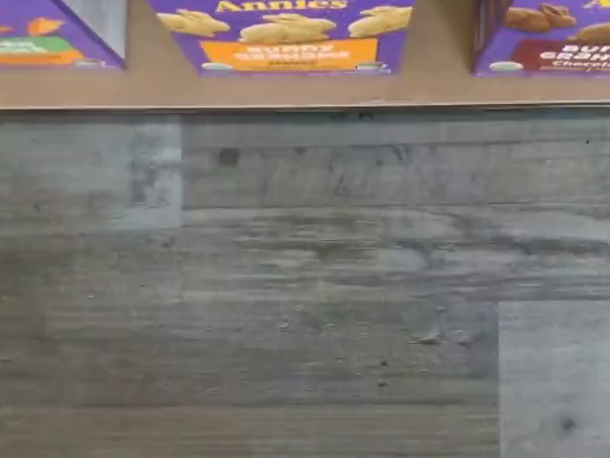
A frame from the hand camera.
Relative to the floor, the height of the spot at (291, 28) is 18 centimetres.
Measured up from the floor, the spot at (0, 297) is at 0 centimetres.
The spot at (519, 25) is 17 centimetres above the floor.
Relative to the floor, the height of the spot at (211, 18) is 19 centimetres.
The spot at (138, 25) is 7 centimetres above the floor.
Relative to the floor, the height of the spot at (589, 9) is 20 centimetres.
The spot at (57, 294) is 0 centimetres above the floor.
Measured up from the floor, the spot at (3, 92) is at 7 centimetres.
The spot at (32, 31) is 16 centimetres above the floor.
